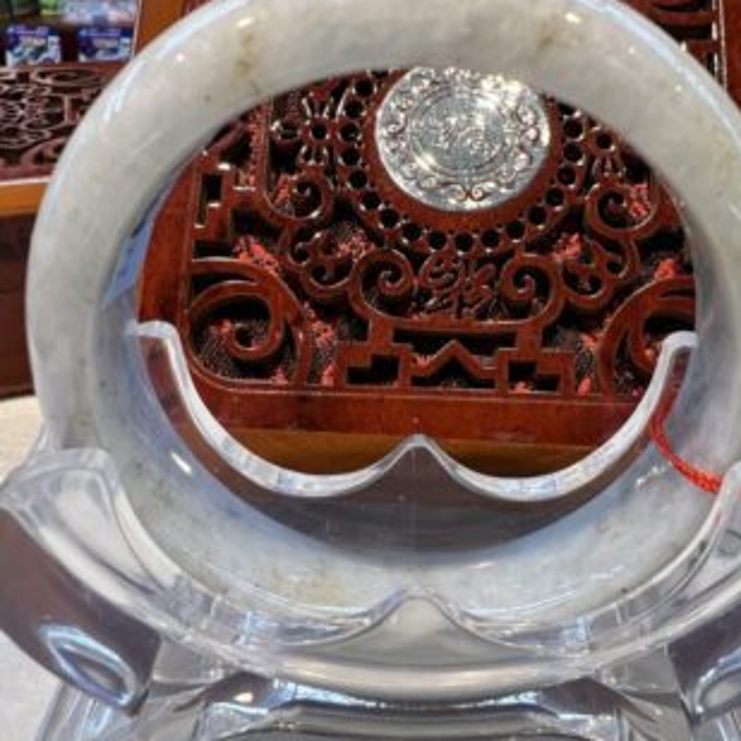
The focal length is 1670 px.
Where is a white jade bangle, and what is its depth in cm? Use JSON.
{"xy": [411, 34], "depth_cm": 15.8}
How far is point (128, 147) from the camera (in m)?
0.161
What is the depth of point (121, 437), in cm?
17.8
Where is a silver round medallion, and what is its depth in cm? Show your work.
Location: (461, 137)
Edge pixels: (377, 130), (547, 145)
Apparent size = sqrt((547 - 377)**2 + (145 - 130)**2) = 171 px
True size ~ 2.4 cm
Depth = focal length * true size / apparent size = 1670 * 2.4 / 171 = 23.4 cm
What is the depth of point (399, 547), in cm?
19.6
